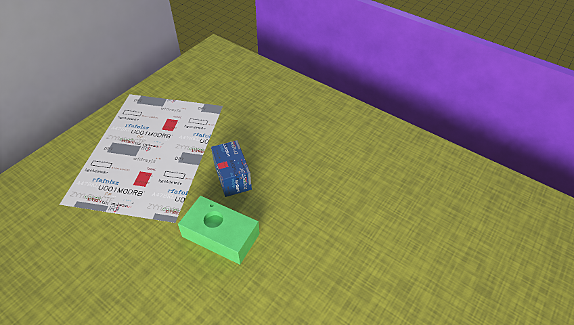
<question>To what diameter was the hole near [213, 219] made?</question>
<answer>3.1 cm</answer>
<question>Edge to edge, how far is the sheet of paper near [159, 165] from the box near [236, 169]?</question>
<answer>2.8 cm</answer>
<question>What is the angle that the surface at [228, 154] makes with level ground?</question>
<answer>0°</answer>
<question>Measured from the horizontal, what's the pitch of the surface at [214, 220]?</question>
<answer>0°</answer>
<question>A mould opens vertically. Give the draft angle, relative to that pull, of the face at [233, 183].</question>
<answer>0°</answer>
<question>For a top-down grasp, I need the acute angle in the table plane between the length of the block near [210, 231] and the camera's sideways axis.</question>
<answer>27°</answer>
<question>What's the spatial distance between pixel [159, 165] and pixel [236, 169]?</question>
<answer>16.8 cm</answer>
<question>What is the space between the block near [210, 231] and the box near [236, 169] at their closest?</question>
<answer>3.7 cm</answer>
